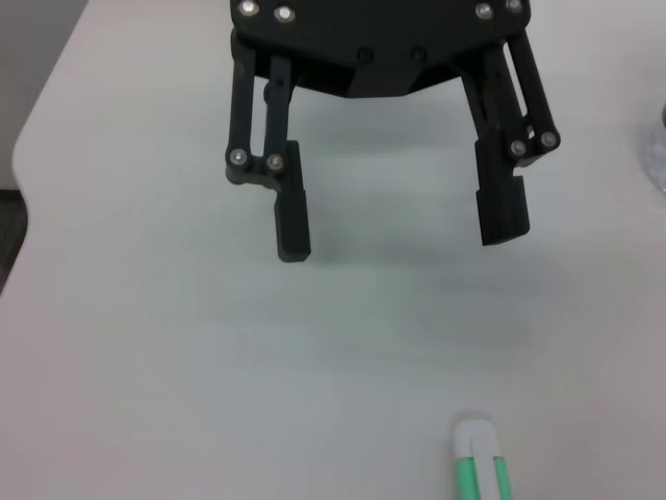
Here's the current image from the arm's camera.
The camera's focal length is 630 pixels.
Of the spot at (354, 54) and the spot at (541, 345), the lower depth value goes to the spot at (354, 54).
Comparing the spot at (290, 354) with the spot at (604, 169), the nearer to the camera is the spot at (290, 354).
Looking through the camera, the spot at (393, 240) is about 267 millimeters away.
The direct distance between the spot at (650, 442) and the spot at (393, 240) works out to 119 millimeters.
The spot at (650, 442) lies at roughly 212 millimeters from the camera.
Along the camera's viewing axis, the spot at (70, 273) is 252 millimeters out.
